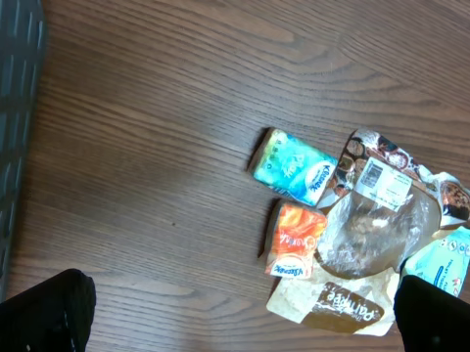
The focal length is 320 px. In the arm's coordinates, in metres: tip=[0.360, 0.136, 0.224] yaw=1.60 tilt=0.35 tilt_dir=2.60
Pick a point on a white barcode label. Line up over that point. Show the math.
White barcode label: at (383, 185)
Where the gripper would land: (196, 172)
Offset right in the image ≈ 0.188 m
Offset up in the image ≈ -0.011 m
Image right, in the arm's axes = (cos(yaw), sin(yaw)) = (cos(1.60), sin(1.60)) = (-0.029, 1.000)
Image up, in the arm's axes = (-sin(yaw), cos(yaw)) = (-1.000, -0.029)
Move = offset right × image right + offset up × image up = 0.188 × (-0.029, 1.000) + (-0.011) × (-1.000, -0.029) = (0.006, 0.188) m
Goal = tip + move = (0.360, 0.136) + (0.006, 0.188) = (0.366, 0.324) m
Length of the move = √(0.006² + 0.188²) = 0.188 m
Lined up to begin with (within 0.02 m)? 0.188 ≥ 0.02, so no
